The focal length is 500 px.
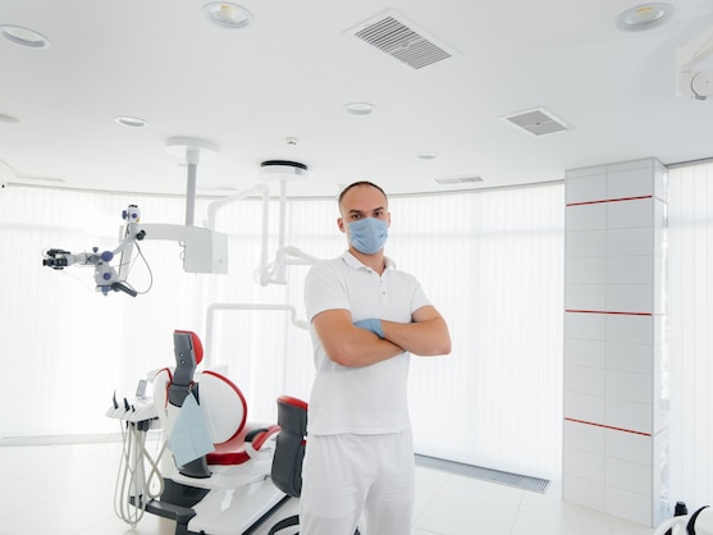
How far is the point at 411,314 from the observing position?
1713 millimetres

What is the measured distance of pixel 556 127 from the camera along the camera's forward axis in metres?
2.91

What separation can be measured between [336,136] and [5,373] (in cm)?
426

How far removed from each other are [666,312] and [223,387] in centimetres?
316

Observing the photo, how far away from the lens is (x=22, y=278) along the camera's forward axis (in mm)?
5103

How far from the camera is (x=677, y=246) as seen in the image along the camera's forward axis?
364 centimetres

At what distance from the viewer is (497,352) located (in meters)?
4.55

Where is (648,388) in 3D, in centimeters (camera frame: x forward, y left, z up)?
(343, -201, -83)

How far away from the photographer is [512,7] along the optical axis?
1714 millimetres

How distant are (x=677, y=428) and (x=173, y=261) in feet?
15.9

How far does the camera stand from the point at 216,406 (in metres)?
3.00

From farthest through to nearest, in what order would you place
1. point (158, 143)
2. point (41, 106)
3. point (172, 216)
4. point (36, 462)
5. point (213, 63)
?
1. point (172, 216)
2. point (36, 462)
3. point (158, 143)
4. point (41, 106)
5. point (213, 63)

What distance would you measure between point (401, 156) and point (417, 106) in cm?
96

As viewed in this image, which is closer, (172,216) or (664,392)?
(664,392)

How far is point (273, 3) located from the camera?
1736mm

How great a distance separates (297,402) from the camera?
2.69 metres

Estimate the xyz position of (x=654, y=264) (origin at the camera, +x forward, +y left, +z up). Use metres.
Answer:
(3.45, -2.07, 0.02)

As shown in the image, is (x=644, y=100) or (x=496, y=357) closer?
(x=644, y=100)

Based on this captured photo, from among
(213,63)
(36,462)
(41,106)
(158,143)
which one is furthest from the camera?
(36,462)

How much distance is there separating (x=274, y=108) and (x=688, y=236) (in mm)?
3041

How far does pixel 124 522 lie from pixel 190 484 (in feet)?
2.29

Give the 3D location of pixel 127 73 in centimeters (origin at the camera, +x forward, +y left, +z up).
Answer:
(238, 108, 91)

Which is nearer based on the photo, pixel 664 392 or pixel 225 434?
pixel 225 434
